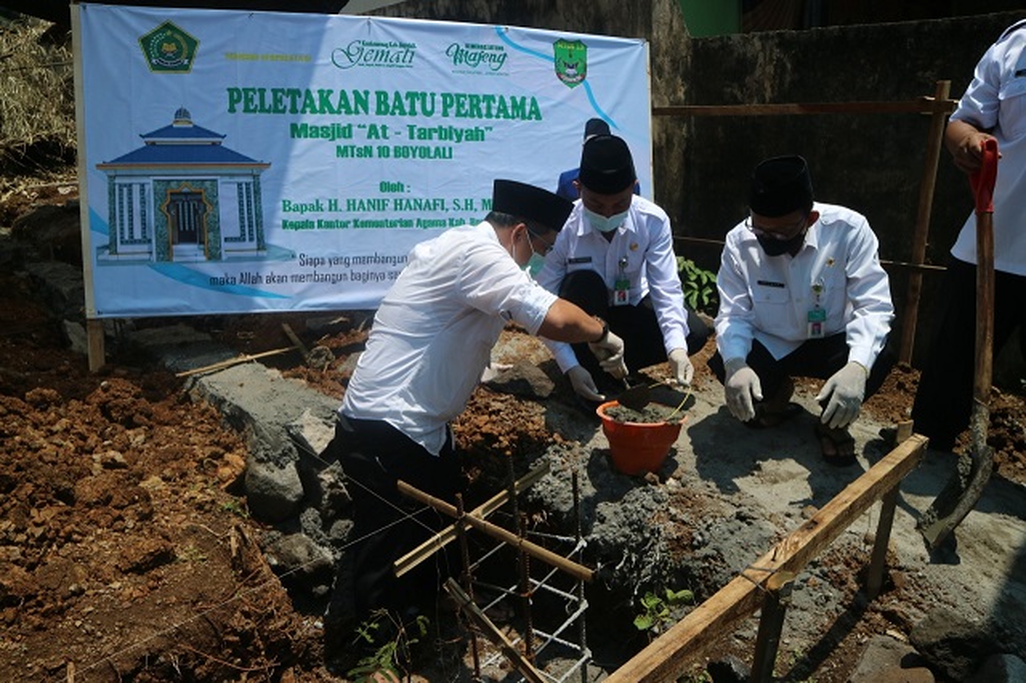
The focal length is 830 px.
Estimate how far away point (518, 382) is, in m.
4.504
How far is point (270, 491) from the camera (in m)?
4.023
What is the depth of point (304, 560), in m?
3.857
